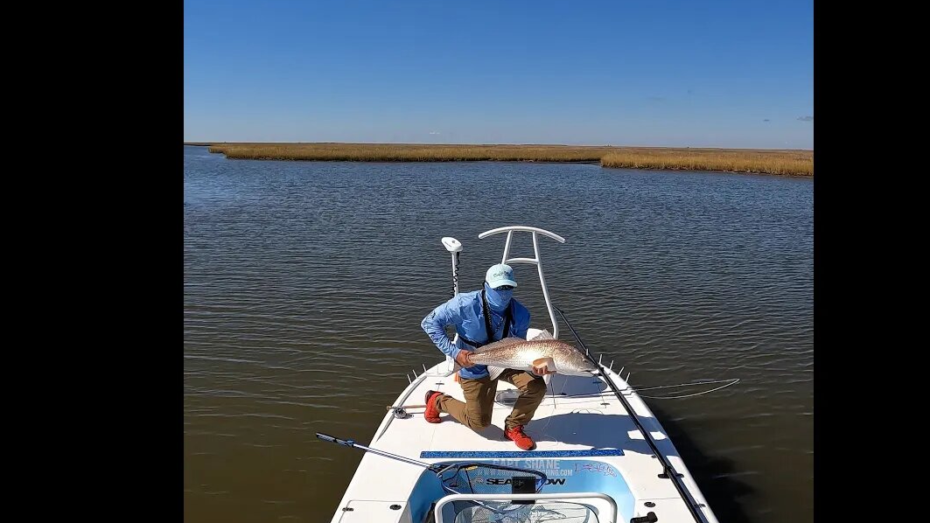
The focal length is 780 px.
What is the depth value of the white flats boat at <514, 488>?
About 14.2 feet.
